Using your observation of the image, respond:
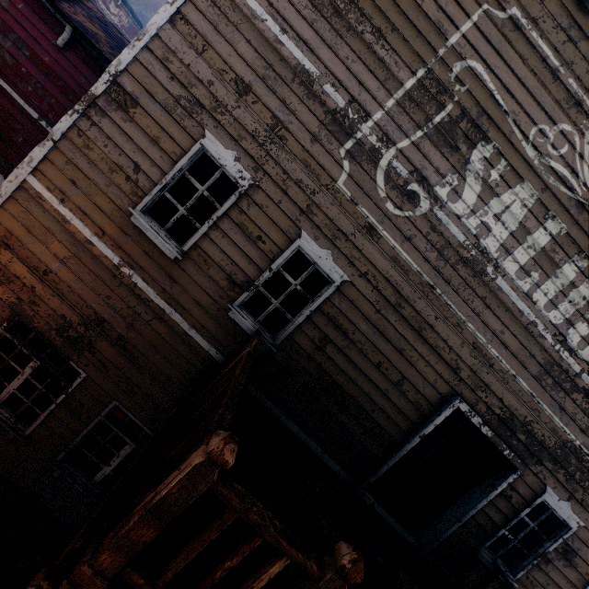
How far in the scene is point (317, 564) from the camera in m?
1.66

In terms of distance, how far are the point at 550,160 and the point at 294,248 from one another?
13.4 feet

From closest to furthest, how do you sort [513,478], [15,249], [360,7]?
[360,7]
[15,249]
[513,478]

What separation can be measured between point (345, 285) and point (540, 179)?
133 inches

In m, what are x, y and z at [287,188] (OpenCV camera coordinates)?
(-0.10, -1.59, 4.40)

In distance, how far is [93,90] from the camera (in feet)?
13.7

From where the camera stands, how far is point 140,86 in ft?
13.8

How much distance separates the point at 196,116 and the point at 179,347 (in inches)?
136

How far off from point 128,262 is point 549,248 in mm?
6521

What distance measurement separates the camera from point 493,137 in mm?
4387

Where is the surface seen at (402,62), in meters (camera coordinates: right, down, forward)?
(1.56, -3.35, 4.25)

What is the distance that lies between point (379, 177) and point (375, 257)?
3.91ft

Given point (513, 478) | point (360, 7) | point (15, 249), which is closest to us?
point (360, 7)

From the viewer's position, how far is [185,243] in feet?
14.8

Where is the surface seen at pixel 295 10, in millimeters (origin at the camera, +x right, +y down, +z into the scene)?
(19, -3996, 4145)

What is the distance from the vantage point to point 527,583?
5.28 meters

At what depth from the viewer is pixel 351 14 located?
4.15 metres

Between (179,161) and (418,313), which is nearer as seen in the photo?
(179,161)

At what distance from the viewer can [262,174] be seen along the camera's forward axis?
4.38 m

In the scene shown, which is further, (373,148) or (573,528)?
(573,528)

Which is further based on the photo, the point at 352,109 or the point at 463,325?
the point at 463,325

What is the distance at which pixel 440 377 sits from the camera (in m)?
4.81

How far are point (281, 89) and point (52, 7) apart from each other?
21.3ft
